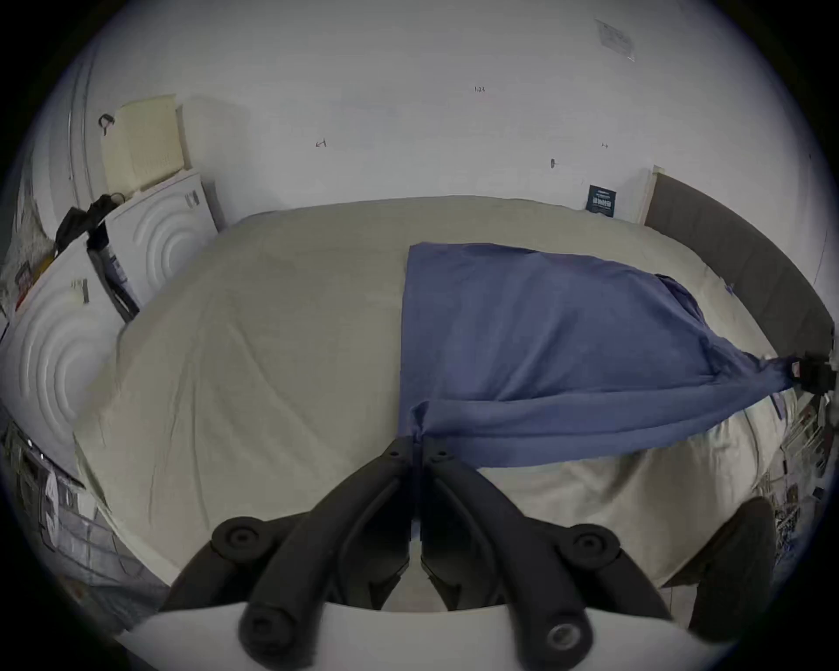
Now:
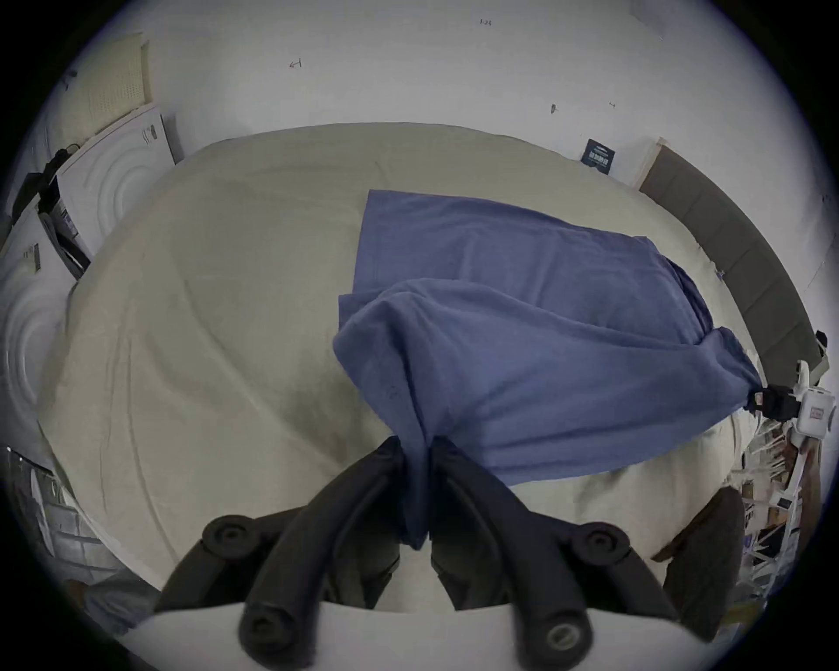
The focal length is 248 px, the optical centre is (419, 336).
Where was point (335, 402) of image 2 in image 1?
[377, 436]
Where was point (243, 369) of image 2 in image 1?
[303, 411]
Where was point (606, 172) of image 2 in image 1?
[610, 214]
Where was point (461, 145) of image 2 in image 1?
[474, 215]
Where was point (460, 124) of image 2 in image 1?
[473, 192]
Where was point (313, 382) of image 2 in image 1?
[360, 422]
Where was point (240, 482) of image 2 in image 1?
[295, 496]
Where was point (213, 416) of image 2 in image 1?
[276, 446]
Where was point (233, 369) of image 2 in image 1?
[294, 411]
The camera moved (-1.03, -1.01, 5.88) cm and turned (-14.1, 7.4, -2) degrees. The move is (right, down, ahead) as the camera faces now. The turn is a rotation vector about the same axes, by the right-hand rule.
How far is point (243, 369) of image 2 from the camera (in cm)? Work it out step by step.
Same point in image 1: (303, 411)
Lens distortion: too large to triangulate
Estimated depth: about 16.4 cm
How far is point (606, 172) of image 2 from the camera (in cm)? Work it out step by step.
Same point in image 1: (610, 214)
Lens distortion: too large to triangulate
Estimated depth: about 78.3 cm
